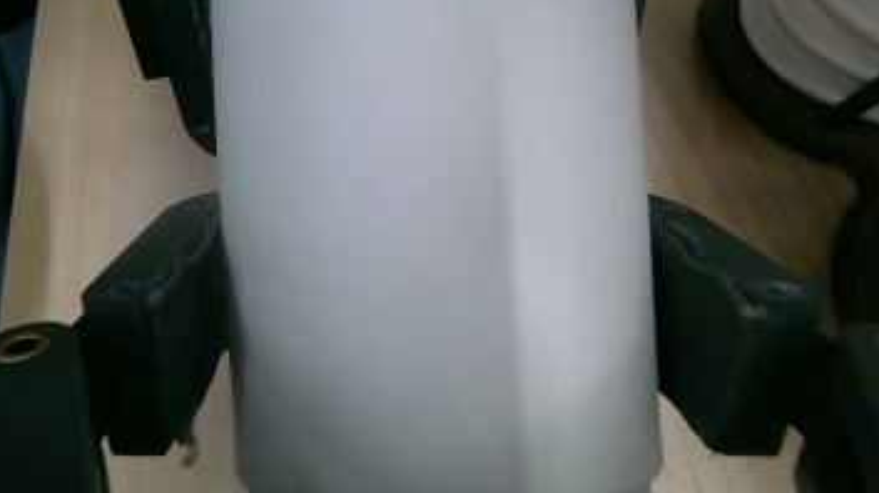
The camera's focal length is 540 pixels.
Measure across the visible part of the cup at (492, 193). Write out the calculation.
Actual size ~ 6.0 cm
Opposite edges: (222, 206), (645, 186)
Size in pixels = sqrt((645 - 222)**2 + (206 - 186)**2) = 423 px
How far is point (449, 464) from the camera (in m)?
0.065
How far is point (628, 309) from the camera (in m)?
0.073
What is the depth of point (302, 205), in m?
0.068
